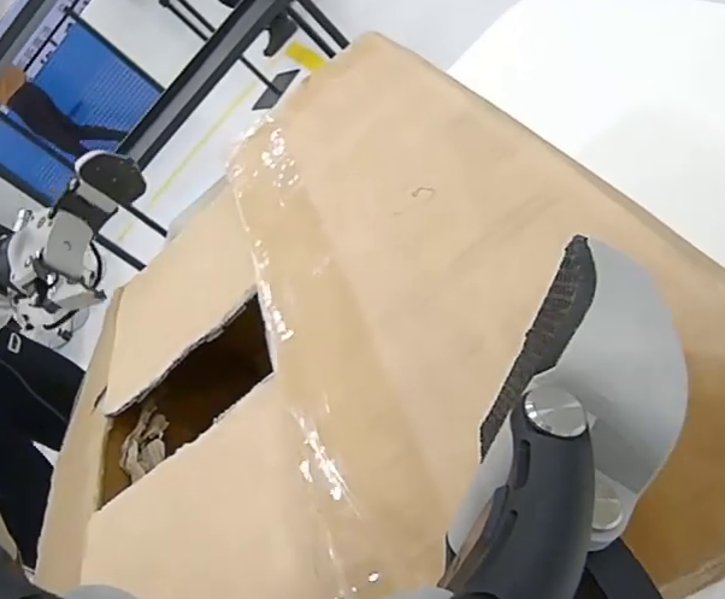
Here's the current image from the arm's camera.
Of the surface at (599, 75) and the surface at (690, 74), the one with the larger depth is the surface at (599, 75).
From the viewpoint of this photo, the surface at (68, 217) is 18 inches away.
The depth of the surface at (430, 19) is 84 inches.
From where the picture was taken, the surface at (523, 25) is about 20 inches away.
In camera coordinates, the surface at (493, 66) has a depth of 20 inches.
